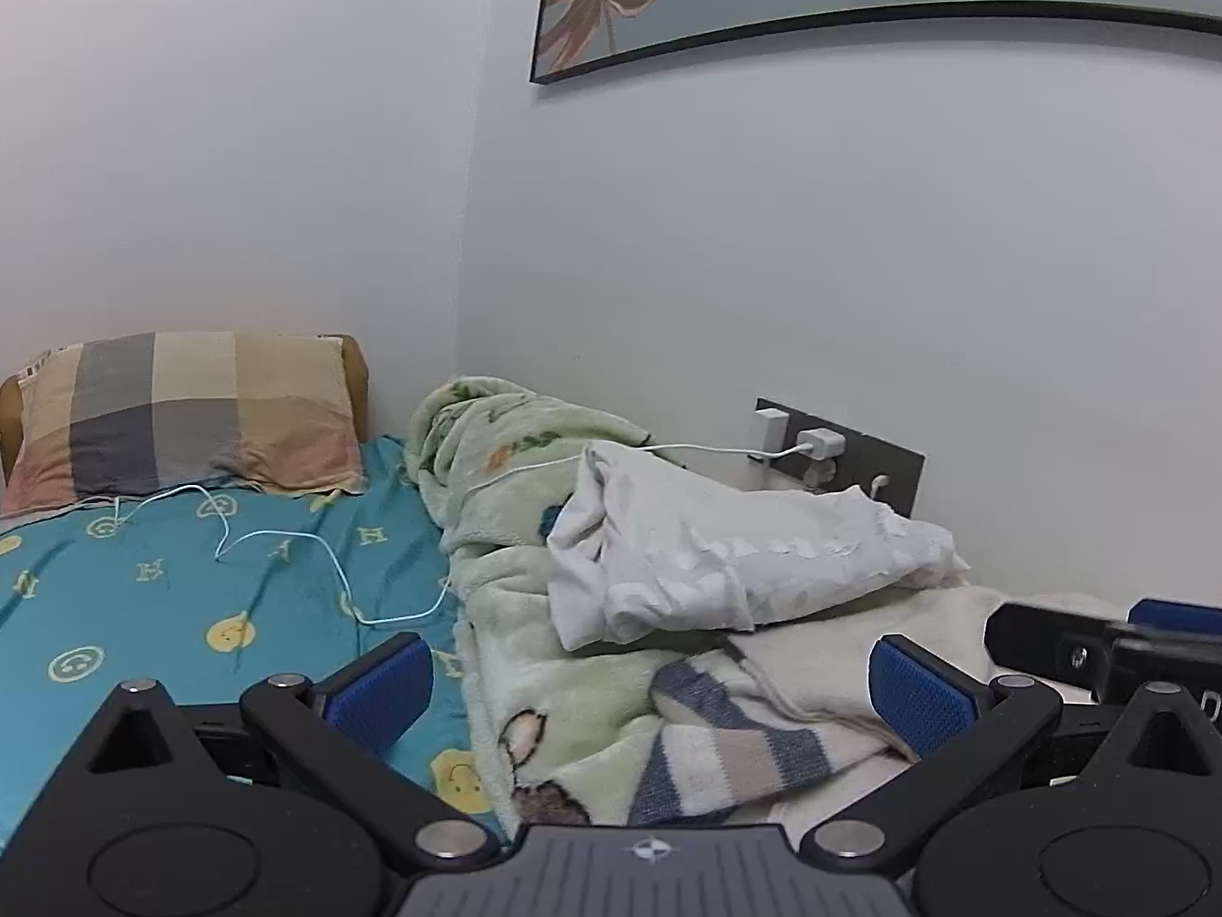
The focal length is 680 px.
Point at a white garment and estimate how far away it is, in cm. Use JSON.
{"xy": [653, 543], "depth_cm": 50.5}
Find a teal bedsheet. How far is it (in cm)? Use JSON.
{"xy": [81, 581], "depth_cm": 65.7}
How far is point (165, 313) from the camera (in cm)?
112.6
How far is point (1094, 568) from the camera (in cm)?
57.3
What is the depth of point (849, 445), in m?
0.794
